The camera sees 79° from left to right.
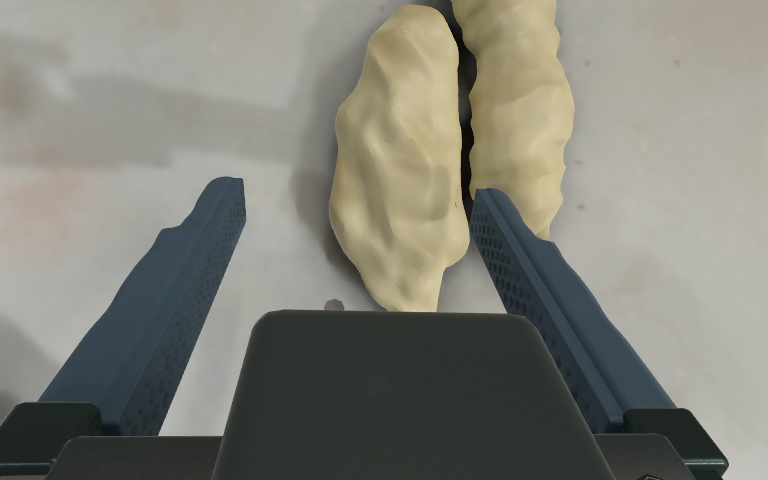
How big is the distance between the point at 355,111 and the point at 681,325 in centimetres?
17.4

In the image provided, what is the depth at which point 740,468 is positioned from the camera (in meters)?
0.207

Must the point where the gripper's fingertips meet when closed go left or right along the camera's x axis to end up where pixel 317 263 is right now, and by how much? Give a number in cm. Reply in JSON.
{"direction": "left", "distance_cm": 2.0}

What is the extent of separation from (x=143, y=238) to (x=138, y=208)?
0.013 meters

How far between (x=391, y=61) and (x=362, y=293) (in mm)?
95

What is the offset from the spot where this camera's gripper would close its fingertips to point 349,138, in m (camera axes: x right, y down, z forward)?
(-0.005, -0.027, 0.018)

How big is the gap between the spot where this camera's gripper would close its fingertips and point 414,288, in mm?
40

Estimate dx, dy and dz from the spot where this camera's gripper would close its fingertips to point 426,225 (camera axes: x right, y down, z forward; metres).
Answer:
(0.024, 0.007, 0.009)

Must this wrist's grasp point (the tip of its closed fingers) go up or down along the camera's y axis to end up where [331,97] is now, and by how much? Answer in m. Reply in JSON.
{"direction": "up", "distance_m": 0.051}

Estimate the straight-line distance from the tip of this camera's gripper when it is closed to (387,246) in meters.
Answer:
0.021

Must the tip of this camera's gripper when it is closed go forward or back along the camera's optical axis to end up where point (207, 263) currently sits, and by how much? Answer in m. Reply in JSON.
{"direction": "back", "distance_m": 0.048}

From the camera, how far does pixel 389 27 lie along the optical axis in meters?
0.191

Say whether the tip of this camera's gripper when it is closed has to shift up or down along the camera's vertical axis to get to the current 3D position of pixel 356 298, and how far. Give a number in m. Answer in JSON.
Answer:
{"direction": "down", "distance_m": 0.038}

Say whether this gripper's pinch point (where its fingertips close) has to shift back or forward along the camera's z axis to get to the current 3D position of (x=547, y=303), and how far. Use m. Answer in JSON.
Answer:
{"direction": "back", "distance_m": 0.058}

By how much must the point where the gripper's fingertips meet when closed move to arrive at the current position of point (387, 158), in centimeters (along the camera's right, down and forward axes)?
(1.0, -1.8, 0.9)

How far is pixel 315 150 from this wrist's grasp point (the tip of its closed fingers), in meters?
0.051

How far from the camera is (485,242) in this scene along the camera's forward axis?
0.153m

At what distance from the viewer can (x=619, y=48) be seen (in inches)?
8.86

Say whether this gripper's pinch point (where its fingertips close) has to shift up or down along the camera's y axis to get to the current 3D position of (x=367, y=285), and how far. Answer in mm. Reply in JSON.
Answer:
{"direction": "down", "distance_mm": 31}

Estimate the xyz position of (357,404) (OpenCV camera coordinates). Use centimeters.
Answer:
(-0.2, 1.4, 4.0)
